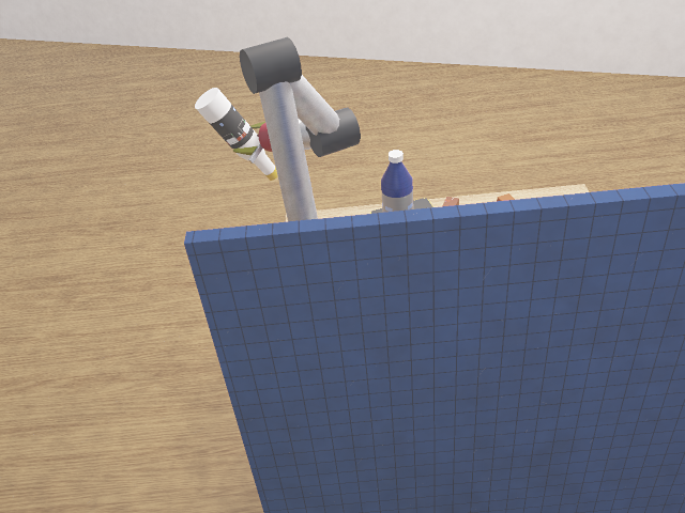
**Question:** What distance separates the bottle seen at (232,127) from the camera? I need it in m.
**Answer:** 1.39

**Question:** What's the distance to pixel (249,81) from the camera position? I need it in m.
**Answer:** 1.10

**Question:** What's the 3D distance pixel (249,136) to the bottle seen at (232,127)? I need it in m.
**Answer:** 0.04

**Question:** Pixel (249,136) and pixel (211,476): which is further from the camera?
**Answer:** pixel (211,476)

**Question:** Under 2 m from the camera, pixel (283,131)?
**Answer:** Yes

**Question:** How far is pixel (211,476) located from pixel (456,199)? I need it in m.
**Answer:** 1.02

